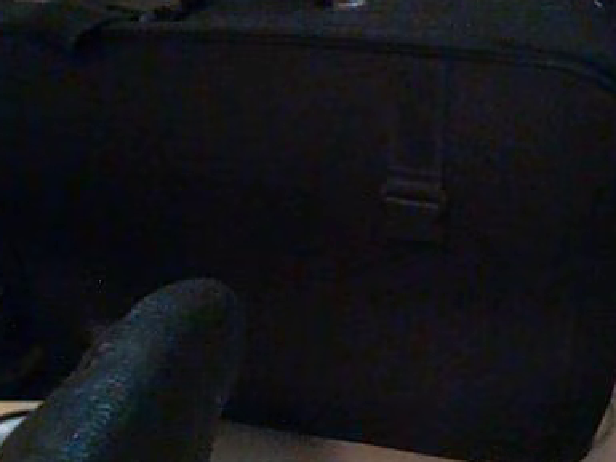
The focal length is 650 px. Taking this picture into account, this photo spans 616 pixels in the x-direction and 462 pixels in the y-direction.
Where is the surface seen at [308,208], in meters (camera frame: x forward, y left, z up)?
(0.588, -0.001, 0.019)

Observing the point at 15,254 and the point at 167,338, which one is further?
the point at 15,254

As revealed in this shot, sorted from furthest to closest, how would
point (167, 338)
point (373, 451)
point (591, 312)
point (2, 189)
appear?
point (373, 451) > point (2, 189) > point (591, 312) > point (167, 338)

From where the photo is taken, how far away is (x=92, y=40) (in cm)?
57.0

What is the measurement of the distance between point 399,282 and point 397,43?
0.723 ft

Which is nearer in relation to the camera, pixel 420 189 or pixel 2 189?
pixel 420 189

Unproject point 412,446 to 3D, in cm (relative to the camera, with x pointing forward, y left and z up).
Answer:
(79.5, -13.0, -27.1)

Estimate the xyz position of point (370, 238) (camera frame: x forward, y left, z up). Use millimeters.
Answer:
(585, -57, -8)

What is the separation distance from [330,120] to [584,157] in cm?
20.3

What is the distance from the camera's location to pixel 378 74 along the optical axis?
504mm

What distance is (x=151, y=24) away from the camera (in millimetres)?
558

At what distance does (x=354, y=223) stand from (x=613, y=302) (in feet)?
0.820

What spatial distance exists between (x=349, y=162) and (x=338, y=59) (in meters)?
0.084

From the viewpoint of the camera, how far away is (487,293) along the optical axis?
58.5 cm

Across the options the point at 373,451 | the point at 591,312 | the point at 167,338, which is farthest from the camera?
the point at 373,451

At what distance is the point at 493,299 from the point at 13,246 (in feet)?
1.703

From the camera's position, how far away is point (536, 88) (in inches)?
18.61

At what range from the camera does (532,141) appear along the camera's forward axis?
491 millimetres

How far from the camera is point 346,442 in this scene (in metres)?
0.875

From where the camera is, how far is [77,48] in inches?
22.72

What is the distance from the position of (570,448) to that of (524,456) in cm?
5.6

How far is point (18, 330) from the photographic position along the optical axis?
2.839ft
